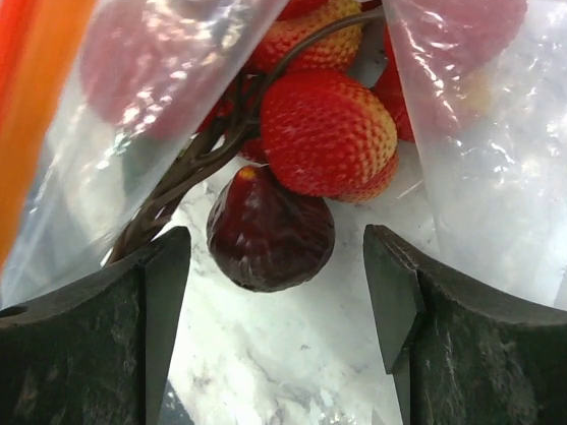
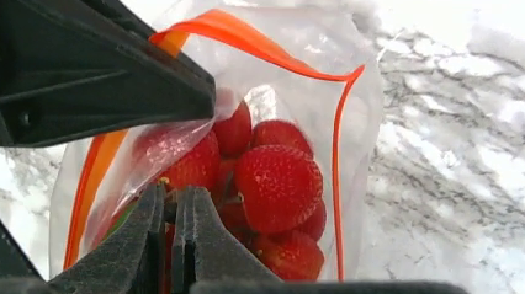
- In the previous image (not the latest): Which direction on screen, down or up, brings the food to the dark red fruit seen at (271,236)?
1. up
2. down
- 2. down
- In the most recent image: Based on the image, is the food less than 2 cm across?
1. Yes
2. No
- 2. No
